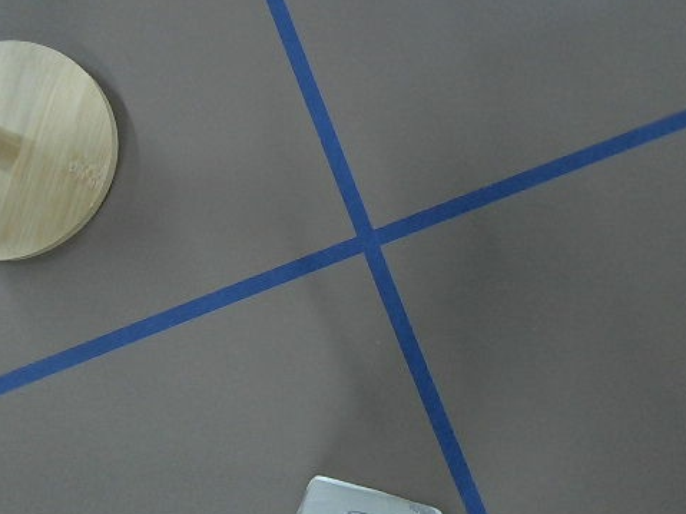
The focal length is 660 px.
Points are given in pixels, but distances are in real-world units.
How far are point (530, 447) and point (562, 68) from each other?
0.222 meters

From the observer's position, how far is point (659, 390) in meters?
0.374

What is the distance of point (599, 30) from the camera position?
388 millimetres

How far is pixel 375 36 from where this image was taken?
1.296 ft

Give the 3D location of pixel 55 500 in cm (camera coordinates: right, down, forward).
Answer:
(-16.3, 13.8, 38.7)

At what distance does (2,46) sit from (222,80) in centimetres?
13.0

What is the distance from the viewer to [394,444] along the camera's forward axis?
1.246 feet

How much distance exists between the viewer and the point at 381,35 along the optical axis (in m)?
0.395

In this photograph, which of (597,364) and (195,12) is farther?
(195,12)

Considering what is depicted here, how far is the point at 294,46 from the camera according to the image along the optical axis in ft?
1.303

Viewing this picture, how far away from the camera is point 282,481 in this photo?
0.382 metres

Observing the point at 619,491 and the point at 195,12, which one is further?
the point at 195,12

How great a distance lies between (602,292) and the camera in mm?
379

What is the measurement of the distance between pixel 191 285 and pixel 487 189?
7.16 inches

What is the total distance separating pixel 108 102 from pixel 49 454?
0.207m

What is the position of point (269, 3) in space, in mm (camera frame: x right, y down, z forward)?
(-44, -154, 399)

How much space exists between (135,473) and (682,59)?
0.400m

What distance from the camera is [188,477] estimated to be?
1.262 feet

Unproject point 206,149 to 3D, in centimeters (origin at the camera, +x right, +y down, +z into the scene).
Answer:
(-8.1, -6.4, 39.6)

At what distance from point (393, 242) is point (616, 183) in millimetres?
135
